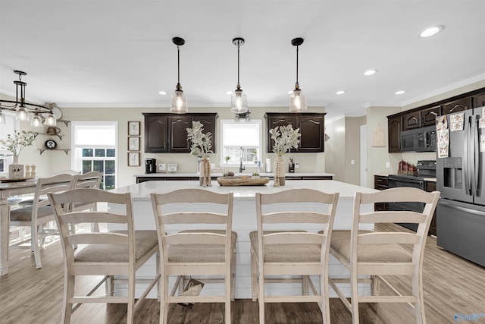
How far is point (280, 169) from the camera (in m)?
2.41
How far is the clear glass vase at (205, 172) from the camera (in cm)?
238.3
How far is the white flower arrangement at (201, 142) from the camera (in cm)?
228.3
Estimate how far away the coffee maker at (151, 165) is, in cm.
505.1
